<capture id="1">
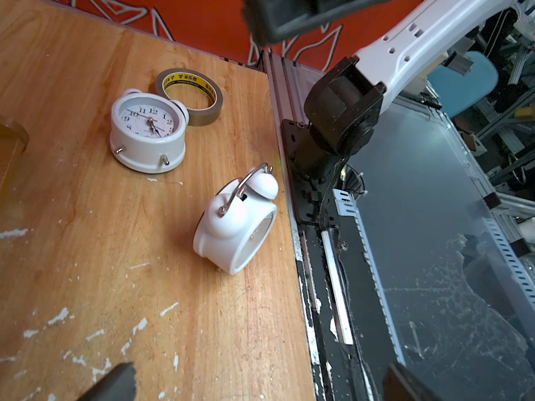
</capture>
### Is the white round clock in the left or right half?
left

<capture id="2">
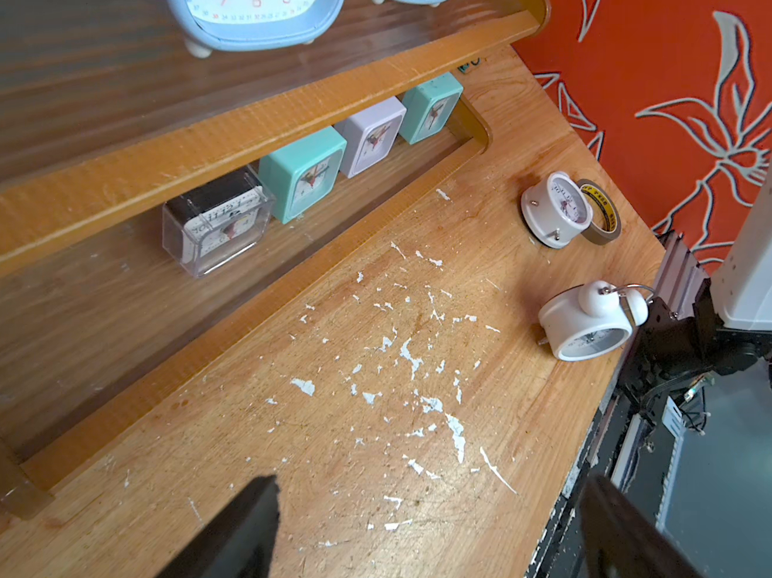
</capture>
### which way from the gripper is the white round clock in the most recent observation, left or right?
right

